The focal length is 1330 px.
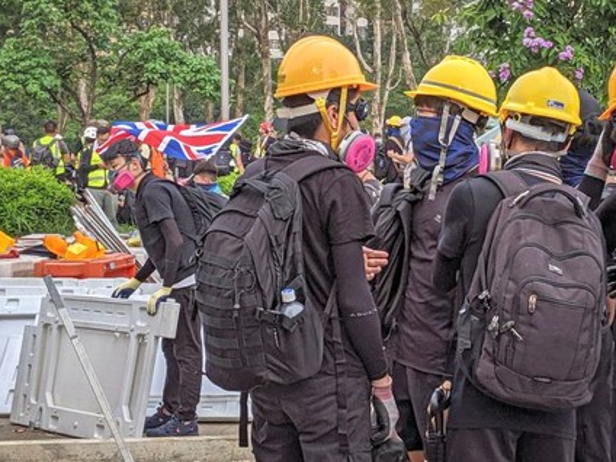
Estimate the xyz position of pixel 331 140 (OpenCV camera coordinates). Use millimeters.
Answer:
(87, -329, 4819)

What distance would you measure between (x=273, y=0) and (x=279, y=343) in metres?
48.5

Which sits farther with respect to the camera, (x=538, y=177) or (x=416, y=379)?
(x=416, y=379)

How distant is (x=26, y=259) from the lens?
11388 millimetres

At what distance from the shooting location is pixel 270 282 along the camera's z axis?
4420mm

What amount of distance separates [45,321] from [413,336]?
4.25 m

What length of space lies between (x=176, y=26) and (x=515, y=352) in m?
51.7

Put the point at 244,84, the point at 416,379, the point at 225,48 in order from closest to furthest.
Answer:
the point at 416,379 < the point at 225,48 < the point at 244,84

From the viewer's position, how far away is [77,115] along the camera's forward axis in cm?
4321

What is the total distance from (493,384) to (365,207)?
769 mm

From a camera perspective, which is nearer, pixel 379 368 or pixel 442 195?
pixel 379 368

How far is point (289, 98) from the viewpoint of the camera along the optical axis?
4.84 meters

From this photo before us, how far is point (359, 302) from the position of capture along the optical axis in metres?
4.59

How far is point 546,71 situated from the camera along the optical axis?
4930mm

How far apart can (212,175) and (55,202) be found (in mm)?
9348

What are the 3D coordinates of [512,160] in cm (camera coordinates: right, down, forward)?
(75, -26, 487)

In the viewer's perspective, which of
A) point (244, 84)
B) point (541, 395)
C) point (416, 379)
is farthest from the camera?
point (244, 84)

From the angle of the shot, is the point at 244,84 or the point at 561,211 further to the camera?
the point at 244,84

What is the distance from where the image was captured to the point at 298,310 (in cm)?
444

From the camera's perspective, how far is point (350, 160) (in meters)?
5.01

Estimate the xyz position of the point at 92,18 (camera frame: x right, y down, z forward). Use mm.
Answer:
(-5030, -4972, 31352)

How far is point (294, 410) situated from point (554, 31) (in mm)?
9437

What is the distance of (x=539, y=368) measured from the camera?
423 cm
